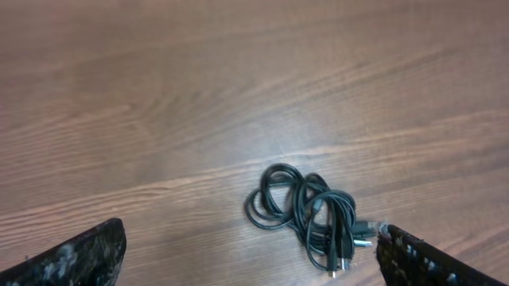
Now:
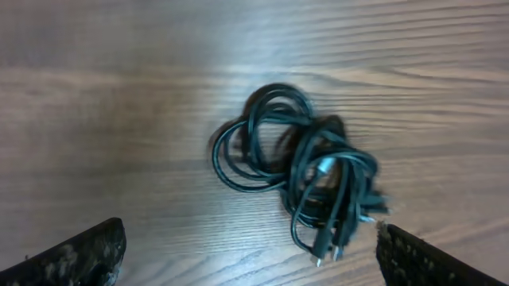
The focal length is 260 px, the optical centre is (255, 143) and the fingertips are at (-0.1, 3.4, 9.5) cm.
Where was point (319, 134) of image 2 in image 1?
[306, 186]
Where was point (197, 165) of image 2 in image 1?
[238, 222]
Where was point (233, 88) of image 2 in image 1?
[250, 172]
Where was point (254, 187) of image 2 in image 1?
[274, 225]
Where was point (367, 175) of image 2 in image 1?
[348, 207]
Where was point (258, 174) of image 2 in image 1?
[274, 215]
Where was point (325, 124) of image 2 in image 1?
[308, 179]
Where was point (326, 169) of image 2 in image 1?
[319, 207]
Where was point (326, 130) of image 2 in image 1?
[309, 182]
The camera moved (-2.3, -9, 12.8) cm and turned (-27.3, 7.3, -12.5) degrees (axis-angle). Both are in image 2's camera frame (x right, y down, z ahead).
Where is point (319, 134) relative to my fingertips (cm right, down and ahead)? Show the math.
In image 1: (306, 186)
Lens distortion: small
With the camera's turn undone = (306, 186) rotated by (27.3, -7.3, 12.5) degrees = (276, 67)
Shift in y = 67 - 134 = -67 px
Pixels from centre = 67 - 143 = -76 px
Depth = (focal length · move down - pixels from centre · move ahead) / shift = (260 · (-9) - (-76) · 12.8) / (-67) = (-2340 - (-972.8)) / (-67) = -1367.2 / (-67) = 20.4 cm
Right of the camera = (x - centre x) · depth / focal length = (319 - 255) · 20.4 / 260 = 5.0 cm
Down from the camera = (y - centre y) · depth / focal length = (134 - 143) · 20.4 / 260 = -0.7 cm
From the fingertips = (right, down, depth) - fingertips = (5.0, -0.7, 20.4) - (-0.1, 3.4, 9.5) = (5.1, -4.1, 10.9) cm
Between the fingers? no
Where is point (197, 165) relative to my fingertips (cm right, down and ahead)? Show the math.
In image 1: (238, 222)
Lens distortion: small
With the camera's turn undone = (238, 222) rotated by (27.3, -7.3, 12.5) degrees = (202, 87)
Shift in y = 87 - 165 = -78 px
Pixels from centre = 87 - 143 = -56 px
Depth = (focal length · move down - pixels from centre · move ahead) / shift = (260 · (-9) - (-56) · 12.8) / (-78) = (-2340 - (-716.8)) / (-78) = -1623.2 / (-78) = 20.8 cm
Right of the camera = (x - centre x) · depth / focal length = (197 - 255) · 20.8 / 260 = -4.6 cm
Down from the camera = (y - centre y) · depth / focal length = (165 - 143) · 20.8 / 260 = 1.8 cm
From the fingertips = (right, down, depth) - fingertips = (-4.6, 1.8, 20.8) - (-0.1, 3.4, 9.5) = (-4.5, -1.6, 11.3) cm
Between the fingers? no
